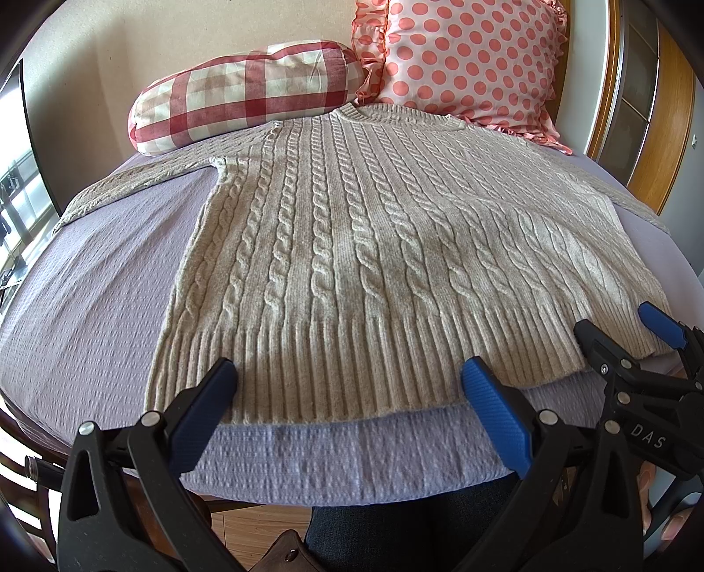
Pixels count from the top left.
The depth of pixel <276, 132> is 31.3 cm.
Depth-wise, of pixel <132, 234> and pixel <391, 235>, the nearer is pixel <391, 235>.
The distance from pixel <496, 369> to pixel <391, 235> is 9.3 cm.
The distance separating pixel <238, 118> and pixel <132, 234> is roughly 26.8 cm.
Of the two, pixel <372, 64> and pixel <496, 369>, the farther is pixel <372, 64>.
From the viewpoint of this photo, pixel <390, 174> is 22.7 cm away.
